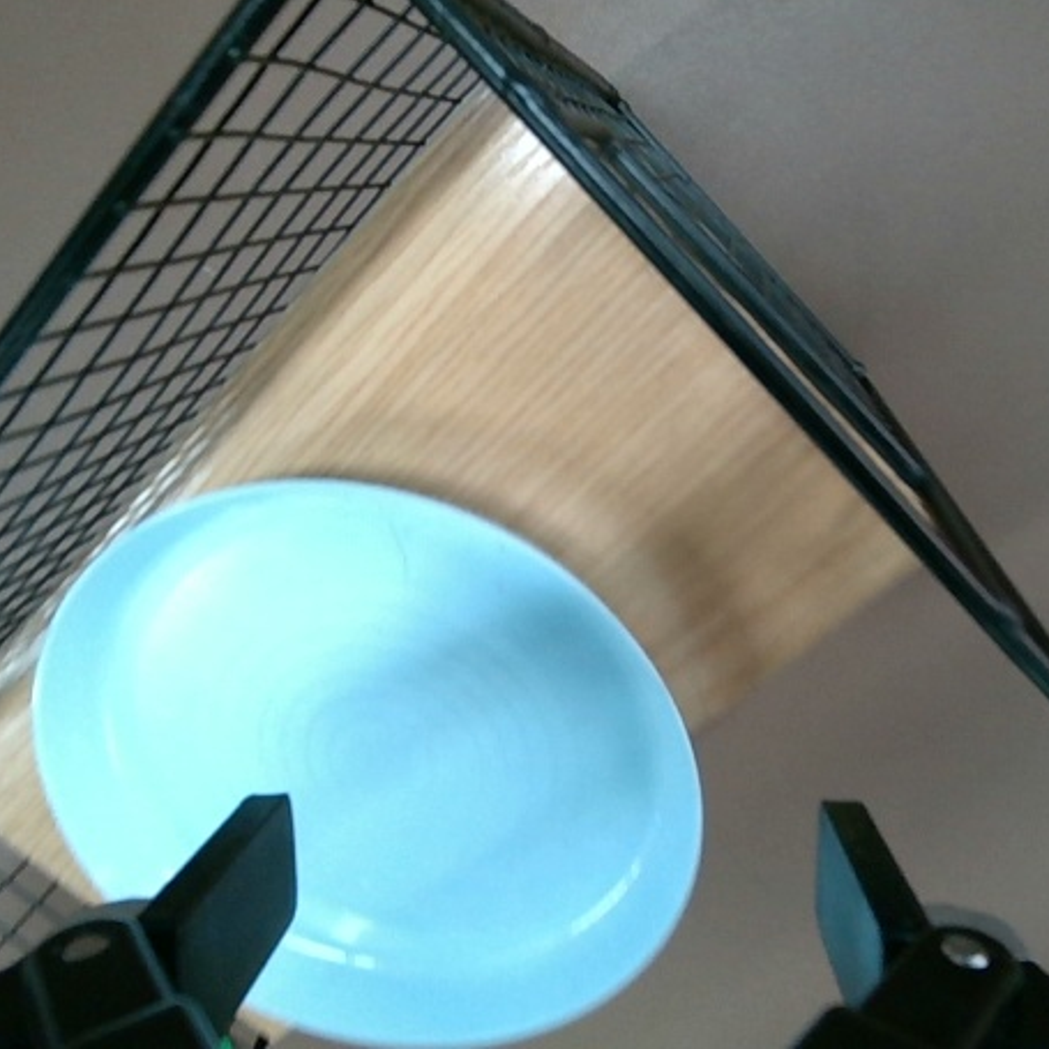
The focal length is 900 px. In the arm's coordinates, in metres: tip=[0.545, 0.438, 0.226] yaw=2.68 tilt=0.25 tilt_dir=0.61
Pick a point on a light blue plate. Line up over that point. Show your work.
Light blue plate: pixel (349, 646)
Spot straight below the gripper: (610, 646)
Error right in the picture: about -0.072 m
Error up in the picture: about -0.007 m
Picture right, in the arm's axes = (cos(yaw), sin(yaw)) = (cos(2.68), sin(2.68)) = (-0.895, 0.445)
Picture up, in the arm's axes = (-sin(yaw), cos(yaw)) = (-0.445, -0.895)
Move = error right * picture right + error up * picture up = -0.072 * (-0.895, 0.445) + (-0.007) * (-0.445, -0.895) = (0.068, -0.026) m
Goal = tip + move = (0.545, 0.438) + (0.068, -0.026) = (0.613, 0.412) m
Distance to move = sqrt(0.068^2 + (-0.026)^2) = 0.073 m
Lined up before the move (within 0.02 m)? 0.073 >= 0.02, so no
